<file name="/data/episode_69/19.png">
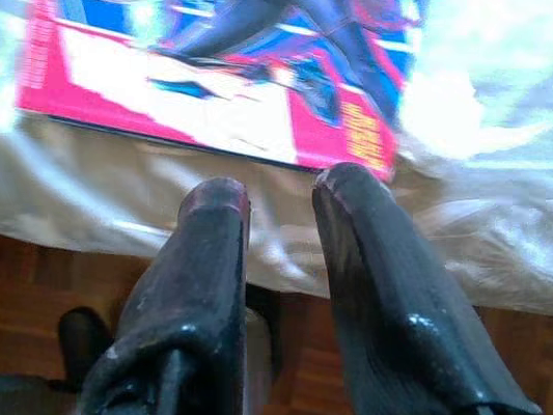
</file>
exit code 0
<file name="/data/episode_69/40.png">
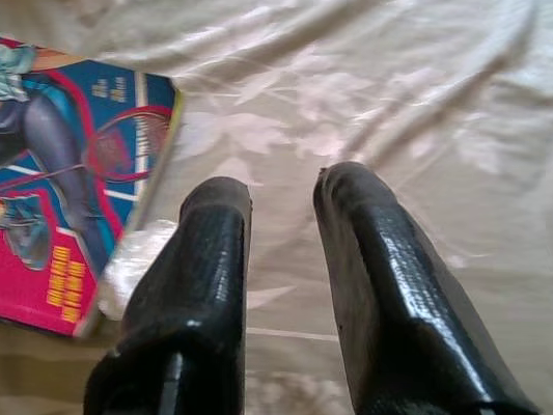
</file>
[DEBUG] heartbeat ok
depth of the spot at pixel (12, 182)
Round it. roughly 22 centimetres
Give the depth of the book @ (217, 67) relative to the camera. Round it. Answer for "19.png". roughly 24 centimetres
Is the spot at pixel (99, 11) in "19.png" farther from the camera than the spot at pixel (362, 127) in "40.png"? no
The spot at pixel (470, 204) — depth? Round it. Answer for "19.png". roughly 27 centimetres
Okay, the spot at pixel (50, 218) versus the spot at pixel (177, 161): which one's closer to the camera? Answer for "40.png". the spot at pixel (50, 218)
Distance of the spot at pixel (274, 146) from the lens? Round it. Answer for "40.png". roughly 28 centimetres
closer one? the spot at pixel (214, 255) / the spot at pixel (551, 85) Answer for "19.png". the spot at pixel (214, 255)
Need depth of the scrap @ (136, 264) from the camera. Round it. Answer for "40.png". roughly 22 centimetres
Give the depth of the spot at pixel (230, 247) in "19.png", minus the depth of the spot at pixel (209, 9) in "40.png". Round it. -25 centimetres
